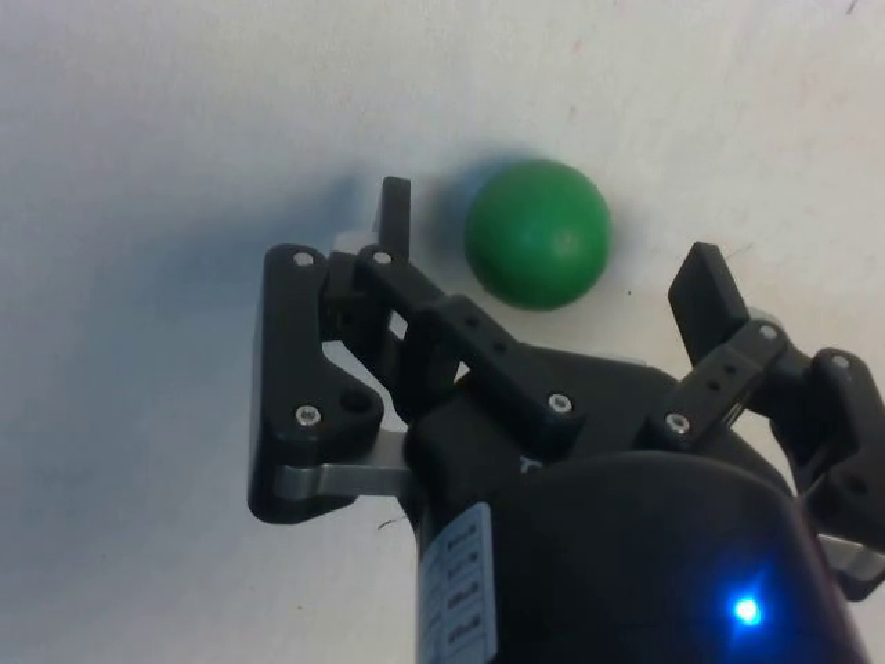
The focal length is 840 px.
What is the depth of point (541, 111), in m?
0.252
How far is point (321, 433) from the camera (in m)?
0.141
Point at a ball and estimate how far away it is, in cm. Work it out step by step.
Location: (535, 233)
Opposite edges: (486, 182), (591, 287)
Span in pixels = √((591 - 486)² + (287 - 182)²) = 148 px
True span ≈ 4.3 cm
Depth = focal length × true span / span in pixels = 840 × 4.3 / 148 = 24.4 cm
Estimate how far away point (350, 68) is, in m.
0.238
